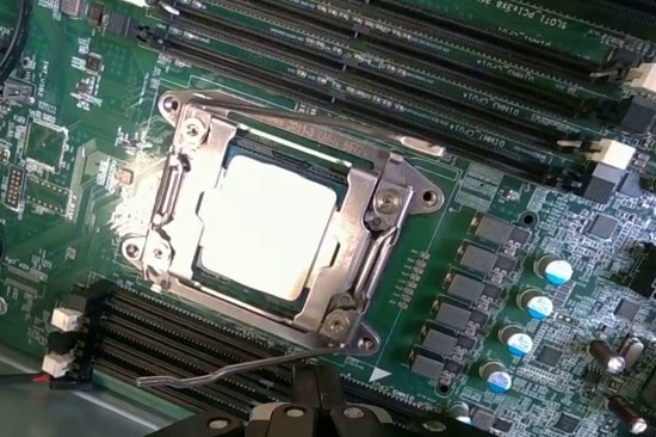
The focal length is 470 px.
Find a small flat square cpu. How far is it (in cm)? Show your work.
Pixel: (259, 226)
Endpoints: (203, 201), (317, 249)
Size in the image = √((317 − 203)² + (249 − 201)²) = 124 px
Actual size ≈ 4.3 cm
Depth = focal length × actual size / size in the image = 470 × 4.3 / 124 = 16.3 cm
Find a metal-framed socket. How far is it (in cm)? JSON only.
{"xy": [396, 196], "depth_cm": 15.1}
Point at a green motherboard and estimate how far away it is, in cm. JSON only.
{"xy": [26, 155], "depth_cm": 17.9}
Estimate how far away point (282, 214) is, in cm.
15.8
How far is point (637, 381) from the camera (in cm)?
15.6
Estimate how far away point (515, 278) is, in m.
0.155
